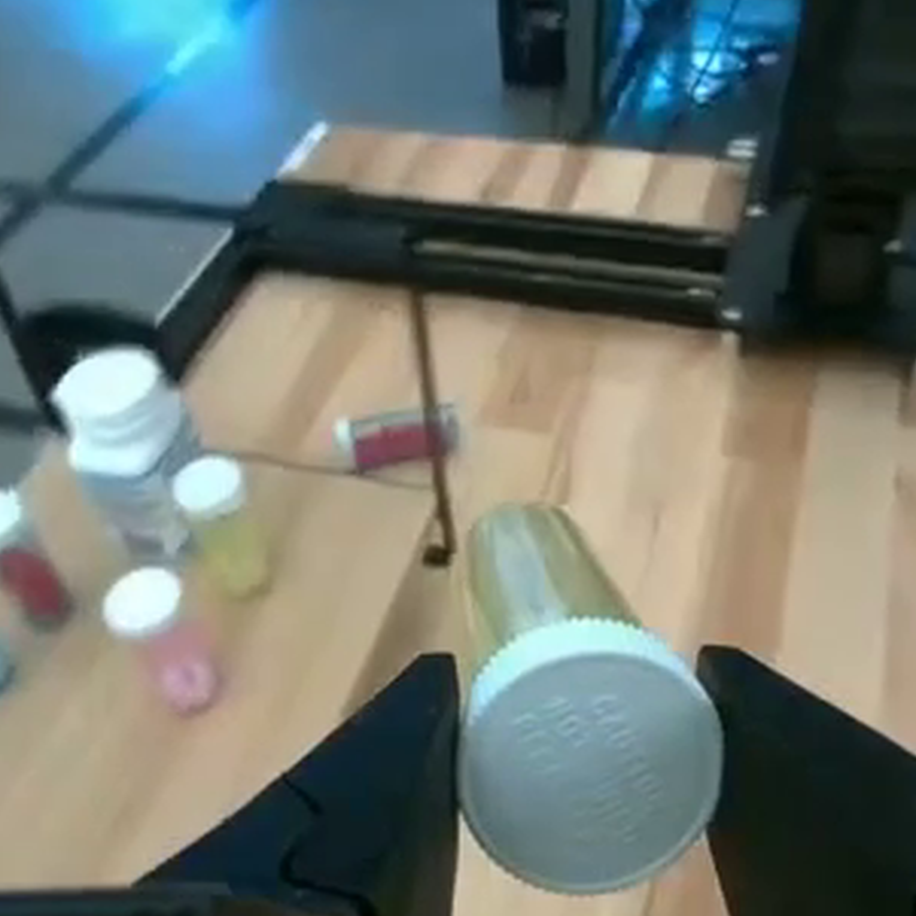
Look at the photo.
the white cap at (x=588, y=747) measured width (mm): 24
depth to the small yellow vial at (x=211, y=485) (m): 0.372
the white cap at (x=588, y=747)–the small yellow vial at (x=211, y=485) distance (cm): 30.5
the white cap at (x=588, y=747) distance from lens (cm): 9.1
